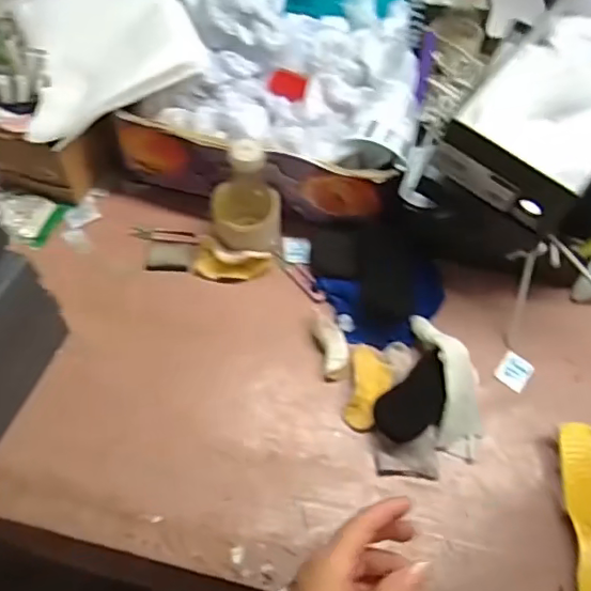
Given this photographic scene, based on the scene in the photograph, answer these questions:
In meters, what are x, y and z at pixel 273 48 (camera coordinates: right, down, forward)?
(-0.030, -0.333, 0.801)

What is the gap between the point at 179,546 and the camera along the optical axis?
0.65 m

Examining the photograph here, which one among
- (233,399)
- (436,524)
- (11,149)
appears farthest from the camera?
(11,149)

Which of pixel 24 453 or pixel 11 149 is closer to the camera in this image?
pixel 24 453

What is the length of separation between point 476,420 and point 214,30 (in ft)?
2.02

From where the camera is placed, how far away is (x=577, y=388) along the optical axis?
76.1cm

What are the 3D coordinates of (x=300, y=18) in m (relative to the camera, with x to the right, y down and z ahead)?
(0.008, -0.395, 0.845)

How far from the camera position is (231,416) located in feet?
2.41

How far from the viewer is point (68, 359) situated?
0.76 m

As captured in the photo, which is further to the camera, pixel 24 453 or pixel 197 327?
pixel 197 327

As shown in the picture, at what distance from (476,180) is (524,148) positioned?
72 millimetres

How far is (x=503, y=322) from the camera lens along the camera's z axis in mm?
807

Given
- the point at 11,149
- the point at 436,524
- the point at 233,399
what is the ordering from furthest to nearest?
the point at 11,149
the point at 233,399
the point at 436,524

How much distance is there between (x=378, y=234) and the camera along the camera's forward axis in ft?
2.52

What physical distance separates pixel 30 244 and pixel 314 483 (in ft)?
1.64

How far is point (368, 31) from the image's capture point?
0.81 m

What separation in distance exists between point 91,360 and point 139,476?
0.16 meters

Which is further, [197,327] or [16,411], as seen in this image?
[197,327]

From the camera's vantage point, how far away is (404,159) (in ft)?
2.38

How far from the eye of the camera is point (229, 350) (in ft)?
2.56

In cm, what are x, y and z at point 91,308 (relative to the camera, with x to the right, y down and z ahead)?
(-26.6, 1.6, 79.6)

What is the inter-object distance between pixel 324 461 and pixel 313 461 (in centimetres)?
1.2

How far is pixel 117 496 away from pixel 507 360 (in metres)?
0.49
